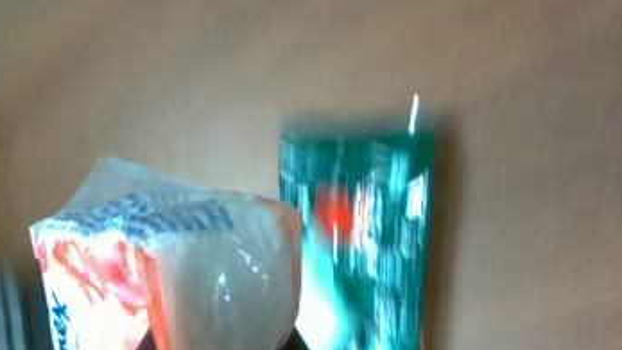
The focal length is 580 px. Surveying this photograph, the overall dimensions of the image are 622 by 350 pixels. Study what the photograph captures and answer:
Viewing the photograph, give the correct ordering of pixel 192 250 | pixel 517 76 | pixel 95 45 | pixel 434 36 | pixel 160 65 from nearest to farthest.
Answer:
pixel 192 250
pixel 517 76
pixel 434 36
pixel 160 65
pixel 95 45

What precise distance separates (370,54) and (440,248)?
162 millimetres

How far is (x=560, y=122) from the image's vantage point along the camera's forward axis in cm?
39.4

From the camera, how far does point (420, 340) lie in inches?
16.78

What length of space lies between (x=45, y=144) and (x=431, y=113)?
0.53 meters

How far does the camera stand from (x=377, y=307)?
0.43m

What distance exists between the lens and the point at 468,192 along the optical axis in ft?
1.38

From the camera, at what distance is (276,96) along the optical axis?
0.53 metres

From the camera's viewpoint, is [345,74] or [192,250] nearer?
[192,250]

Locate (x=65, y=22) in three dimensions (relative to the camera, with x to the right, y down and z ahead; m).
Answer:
(-0.336, -0.208, 0.746)

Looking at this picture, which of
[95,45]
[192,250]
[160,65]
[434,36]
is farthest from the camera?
[95,45]

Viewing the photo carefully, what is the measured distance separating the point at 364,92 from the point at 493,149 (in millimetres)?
112

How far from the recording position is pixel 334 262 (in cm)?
45.2

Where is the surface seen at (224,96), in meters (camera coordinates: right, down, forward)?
(-0.085, -0.078, 0.564)

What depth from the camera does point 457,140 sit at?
42.9 centimetres

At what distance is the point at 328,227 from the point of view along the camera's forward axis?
1.510 ft

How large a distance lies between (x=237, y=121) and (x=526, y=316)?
0.29m

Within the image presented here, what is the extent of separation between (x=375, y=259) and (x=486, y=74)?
15.2cm

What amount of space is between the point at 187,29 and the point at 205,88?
0.257 ft

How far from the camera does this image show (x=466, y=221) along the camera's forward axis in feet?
1.38

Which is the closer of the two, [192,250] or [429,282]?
[192,250]

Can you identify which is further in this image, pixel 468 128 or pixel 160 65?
pixel 160 65

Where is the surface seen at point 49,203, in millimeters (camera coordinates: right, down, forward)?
(-338, 38, 717)
